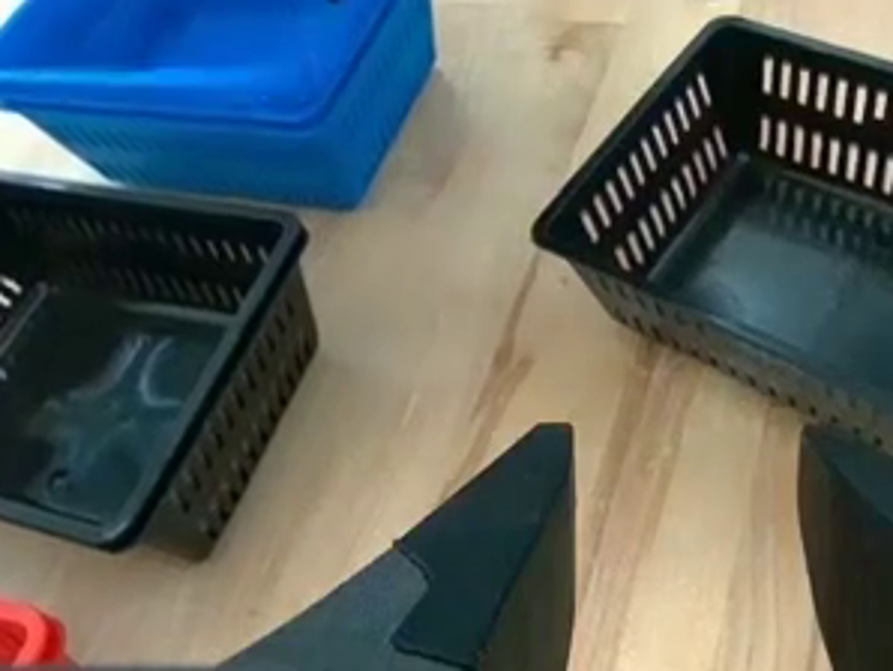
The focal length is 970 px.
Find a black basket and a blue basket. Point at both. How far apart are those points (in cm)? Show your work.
Black basket: at (43, 369), depth ≈ 36.0 cm
Blue basket: at (217, 85), depth ≈ 33.0 cm
Offset in the image plane ≈ 12.5 cm
Depth offset = 36.0 − 33.0 = 3.0 cm
Distance = √(offset in the image plane² + depth offset²) = √(12.5² + 3.0²) = 12.9 cm
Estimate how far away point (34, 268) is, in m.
0.372
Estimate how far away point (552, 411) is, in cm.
31.5
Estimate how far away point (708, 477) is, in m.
0.294
